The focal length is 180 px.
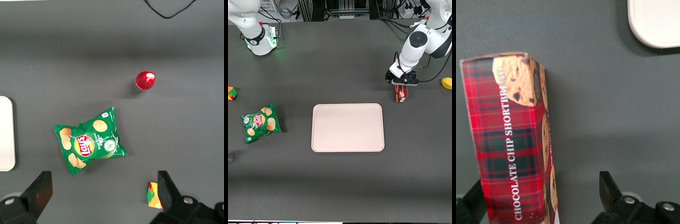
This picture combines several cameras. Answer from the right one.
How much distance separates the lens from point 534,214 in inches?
4.24

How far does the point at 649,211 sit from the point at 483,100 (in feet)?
0.36

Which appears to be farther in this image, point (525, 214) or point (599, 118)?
point (599, 118)

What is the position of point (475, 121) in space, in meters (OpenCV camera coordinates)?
(-0.052, 0.005, 0.099)

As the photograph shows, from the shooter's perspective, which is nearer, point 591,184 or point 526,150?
point 526,150

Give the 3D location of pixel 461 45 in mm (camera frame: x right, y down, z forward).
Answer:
(-106, -66, 175)

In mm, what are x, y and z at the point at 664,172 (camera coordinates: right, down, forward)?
(108, 69, 208)

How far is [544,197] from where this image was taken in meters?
0.12

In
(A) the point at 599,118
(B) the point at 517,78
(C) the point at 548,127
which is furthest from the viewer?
(A) the point at 599,118

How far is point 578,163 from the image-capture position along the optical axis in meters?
0.20

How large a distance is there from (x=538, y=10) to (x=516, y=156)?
5.75 inches

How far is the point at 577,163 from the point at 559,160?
0.063 ft

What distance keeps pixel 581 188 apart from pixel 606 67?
13.5 centimetres

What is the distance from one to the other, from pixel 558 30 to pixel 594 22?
37 millimetres

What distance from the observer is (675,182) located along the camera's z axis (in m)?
0.21

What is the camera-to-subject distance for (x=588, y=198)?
20.4 centimetres

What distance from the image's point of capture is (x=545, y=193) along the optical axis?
11.8 centimetres

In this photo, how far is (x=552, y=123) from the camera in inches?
7.52

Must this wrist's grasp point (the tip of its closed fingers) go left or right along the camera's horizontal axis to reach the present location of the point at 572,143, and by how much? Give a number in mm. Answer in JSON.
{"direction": "right", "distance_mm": 25}

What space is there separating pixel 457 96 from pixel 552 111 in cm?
9.8

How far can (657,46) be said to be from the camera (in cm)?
18.5

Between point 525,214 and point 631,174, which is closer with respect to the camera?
point 525,214

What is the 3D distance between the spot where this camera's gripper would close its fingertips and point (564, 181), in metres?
0.05

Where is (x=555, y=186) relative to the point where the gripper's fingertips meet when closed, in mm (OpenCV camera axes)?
(7, 25, 28)

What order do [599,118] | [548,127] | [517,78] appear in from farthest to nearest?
[599,118] > [548,127] > [517,78]

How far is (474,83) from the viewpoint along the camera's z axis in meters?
0.10

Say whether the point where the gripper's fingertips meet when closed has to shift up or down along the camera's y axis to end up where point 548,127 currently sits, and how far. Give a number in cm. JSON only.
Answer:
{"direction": "up", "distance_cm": 4.0}
